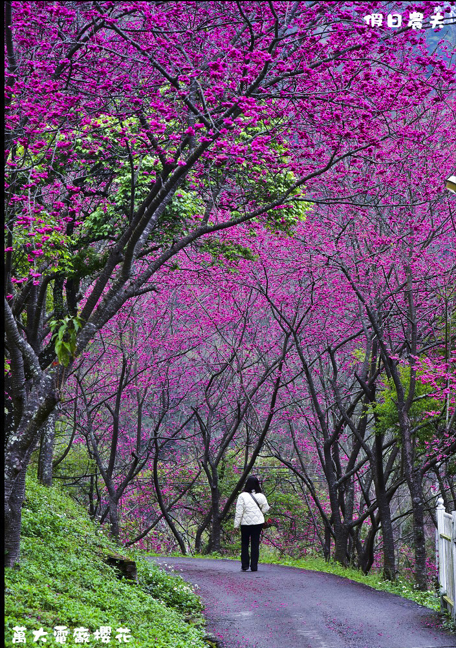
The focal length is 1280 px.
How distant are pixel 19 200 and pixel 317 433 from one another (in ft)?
71.7

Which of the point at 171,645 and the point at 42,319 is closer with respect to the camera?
the point at 171,645

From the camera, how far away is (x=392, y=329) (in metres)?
27.5

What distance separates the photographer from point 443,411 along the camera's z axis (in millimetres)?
21746

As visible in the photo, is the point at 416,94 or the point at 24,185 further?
the point at 416,94

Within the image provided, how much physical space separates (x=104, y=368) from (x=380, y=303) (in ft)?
39.1

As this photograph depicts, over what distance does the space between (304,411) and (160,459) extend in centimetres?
557

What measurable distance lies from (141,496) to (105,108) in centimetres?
2575

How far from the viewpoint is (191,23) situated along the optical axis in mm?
14312

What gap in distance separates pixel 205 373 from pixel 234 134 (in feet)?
71.4

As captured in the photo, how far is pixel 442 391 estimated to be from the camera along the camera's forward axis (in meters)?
20.6

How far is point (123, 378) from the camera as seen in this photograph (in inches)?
1135

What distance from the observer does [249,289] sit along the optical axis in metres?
31.1

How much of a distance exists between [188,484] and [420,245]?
49.2 ft

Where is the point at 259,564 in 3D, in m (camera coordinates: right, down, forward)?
(0.71, 5.37, 28.55)

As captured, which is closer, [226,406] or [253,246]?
[253,246]

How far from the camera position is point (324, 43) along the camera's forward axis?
44.1ft

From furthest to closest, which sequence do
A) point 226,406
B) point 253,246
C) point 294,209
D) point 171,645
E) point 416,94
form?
point 226,406
point 253,246
point 294,209
point 416,94
point 171,645

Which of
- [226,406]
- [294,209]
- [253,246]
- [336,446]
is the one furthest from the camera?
[226,406]

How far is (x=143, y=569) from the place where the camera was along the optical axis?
19445mm

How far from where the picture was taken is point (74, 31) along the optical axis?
1522 centimetres

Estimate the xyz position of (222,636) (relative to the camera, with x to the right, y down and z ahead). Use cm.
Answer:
(-6, 334, 1368)

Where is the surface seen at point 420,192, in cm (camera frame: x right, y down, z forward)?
(324, -221, 2152)
